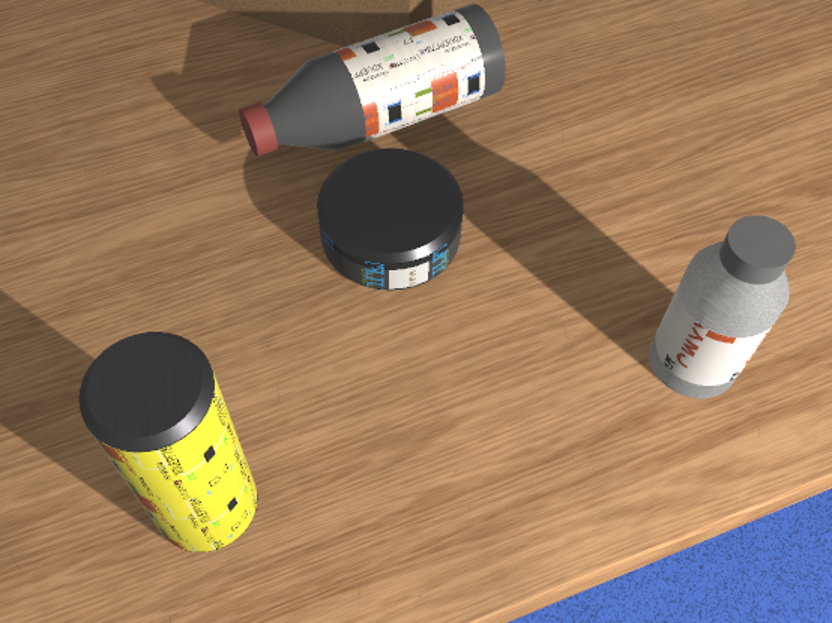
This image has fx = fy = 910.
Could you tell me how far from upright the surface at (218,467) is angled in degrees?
0
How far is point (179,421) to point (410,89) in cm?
29.5
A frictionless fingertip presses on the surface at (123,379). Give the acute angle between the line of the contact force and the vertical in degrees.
0
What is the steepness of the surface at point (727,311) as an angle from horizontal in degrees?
62
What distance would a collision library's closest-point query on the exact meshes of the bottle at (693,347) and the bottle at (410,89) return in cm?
18.8
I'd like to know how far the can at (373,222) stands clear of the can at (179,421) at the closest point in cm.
12.8
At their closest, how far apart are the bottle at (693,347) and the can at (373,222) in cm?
12.3
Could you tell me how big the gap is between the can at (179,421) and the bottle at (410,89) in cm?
19.0
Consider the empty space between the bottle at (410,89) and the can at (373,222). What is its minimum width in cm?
1.8
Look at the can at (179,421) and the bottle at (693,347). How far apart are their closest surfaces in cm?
22.7
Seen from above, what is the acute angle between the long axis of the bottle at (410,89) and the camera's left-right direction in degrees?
27
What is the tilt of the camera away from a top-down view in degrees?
32
